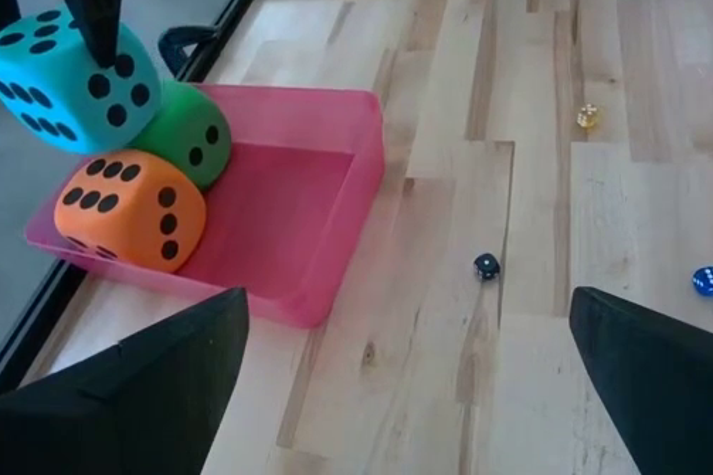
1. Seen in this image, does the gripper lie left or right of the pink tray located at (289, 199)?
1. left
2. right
2
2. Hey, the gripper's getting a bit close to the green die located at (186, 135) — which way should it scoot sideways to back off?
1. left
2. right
2
